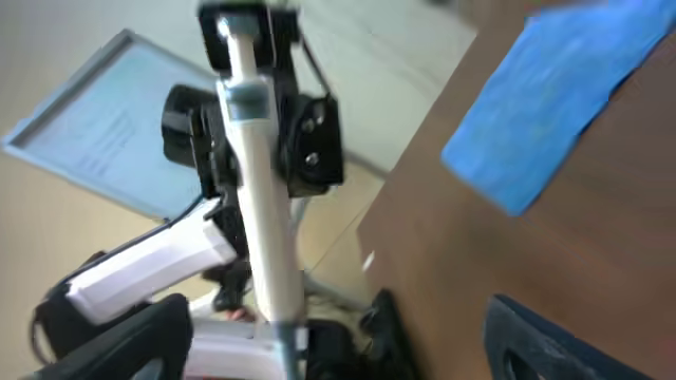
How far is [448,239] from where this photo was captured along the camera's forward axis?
0.560 m

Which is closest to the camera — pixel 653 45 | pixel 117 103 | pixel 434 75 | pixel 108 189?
pixel 653 45

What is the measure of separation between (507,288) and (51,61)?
1.804 meters

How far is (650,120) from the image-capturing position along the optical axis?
0.340 meters

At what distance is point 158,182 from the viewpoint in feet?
4.157

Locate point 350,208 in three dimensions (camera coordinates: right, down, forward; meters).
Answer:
(0.067, 0.076, 1.612)

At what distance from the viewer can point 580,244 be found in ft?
1.139

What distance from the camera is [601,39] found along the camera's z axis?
44.5 cm

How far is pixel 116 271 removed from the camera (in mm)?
347

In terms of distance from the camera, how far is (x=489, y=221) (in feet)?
1.604

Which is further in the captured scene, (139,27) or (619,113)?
(139,27)

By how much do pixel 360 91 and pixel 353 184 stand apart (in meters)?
0.446

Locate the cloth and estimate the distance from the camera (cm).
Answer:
(549,95), 49.0 cm

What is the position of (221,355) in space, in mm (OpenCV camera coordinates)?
(-130, 186, 392)

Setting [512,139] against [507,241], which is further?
[512,139]

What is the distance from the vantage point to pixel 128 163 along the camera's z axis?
1.254 metres

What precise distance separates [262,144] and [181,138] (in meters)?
0.132

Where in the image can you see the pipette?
(259, 211)

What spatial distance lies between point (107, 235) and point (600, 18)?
165.1cm
